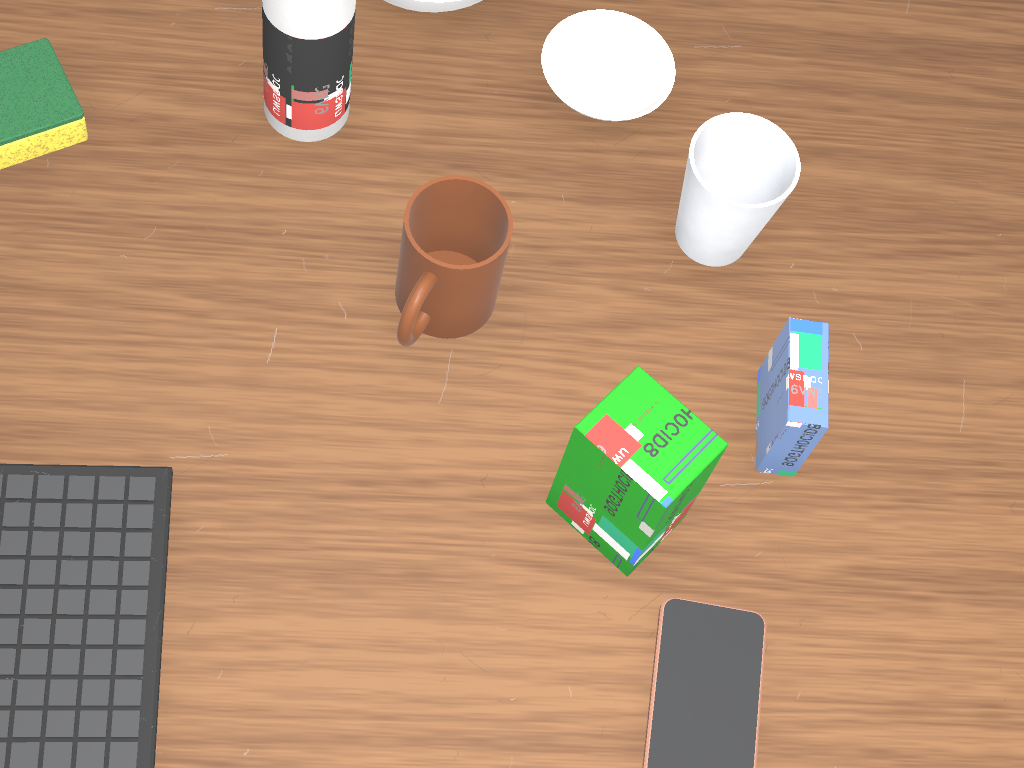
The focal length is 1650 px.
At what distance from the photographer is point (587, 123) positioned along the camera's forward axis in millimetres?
1242

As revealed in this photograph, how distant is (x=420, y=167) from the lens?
1.206 meters

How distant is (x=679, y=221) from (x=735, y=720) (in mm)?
359

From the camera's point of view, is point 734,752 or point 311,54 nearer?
point 734,752

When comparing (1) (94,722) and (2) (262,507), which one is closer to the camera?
(1) (94,722)

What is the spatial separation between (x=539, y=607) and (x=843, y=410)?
0.266m

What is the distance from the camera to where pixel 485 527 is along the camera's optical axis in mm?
1089

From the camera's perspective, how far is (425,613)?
1.059 metres

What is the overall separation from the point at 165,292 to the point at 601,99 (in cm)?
36.0

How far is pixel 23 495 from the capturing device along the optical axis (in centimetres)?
104.2

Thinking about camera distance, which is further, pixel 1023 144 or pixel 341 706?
pixel 1023 144

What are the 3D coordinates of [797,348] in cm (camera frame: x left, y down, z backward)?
(-18.8, -2.3, -108.3)

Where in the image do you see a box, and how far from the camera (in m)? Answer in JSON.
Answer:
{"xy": [792, 397], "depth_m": 1.066}

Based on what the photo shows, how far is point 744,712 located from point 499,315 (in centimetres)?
32.1

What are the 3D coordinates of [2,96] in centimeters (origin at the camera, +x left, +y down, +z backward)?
(35.5, -20.0, -114.9)

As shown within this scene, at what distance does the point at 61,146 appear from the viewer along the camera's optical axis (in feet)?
3.841

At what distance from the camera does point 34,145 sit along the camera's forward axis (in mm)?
1155

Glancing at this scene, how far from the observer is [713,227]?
114.4 centimetres
